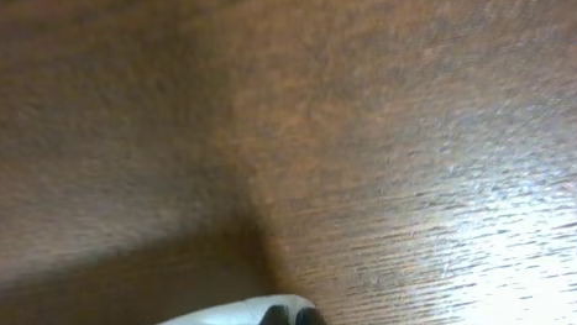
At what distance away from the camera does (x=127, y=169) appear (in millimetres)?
110

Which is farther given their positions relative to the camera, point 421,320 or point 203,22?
point 421,320

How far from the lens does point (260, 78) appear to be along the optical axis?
0.329ft

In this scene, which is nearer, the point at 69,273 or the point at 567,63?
the point at 567,63

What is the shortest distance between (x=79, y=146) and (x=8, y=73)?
0.96 inches

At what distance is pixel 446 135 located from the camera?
10.2 centimetres

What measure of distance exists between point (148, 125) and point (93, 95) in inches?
0.62

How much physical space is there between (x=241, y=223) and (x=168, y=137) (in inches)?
1.20

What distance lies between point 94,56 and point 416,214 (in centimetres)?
9.3

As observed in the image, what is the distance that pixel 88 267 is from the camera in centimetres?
12.1

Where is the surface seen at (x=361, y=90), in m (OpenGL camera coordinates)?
(0.018, 0.018, -0.100)

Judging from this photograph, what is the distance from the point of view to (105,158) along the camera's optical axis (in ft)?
0.358

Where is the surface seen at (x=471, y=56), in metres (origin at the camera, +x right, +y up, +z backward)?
(0.044, 0.025, -0.096)

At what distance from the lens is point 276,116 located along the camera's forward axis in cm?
10.3

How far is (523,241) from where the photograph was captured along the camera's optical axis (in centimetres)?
11.0

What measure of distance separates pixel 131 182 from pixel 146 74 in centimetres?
3.0

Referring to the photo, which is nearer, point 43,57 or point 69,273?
point 43,57

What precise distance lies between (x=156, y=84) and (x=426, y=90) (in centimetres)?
6.7

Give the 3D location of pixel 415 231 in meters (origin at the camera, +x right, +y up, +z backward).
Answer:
(0.036, -0.019, -0.111)

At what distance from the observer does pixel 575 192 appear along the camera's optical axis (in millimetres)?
105

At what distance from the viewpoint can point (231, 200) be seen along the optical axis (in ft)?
0.364
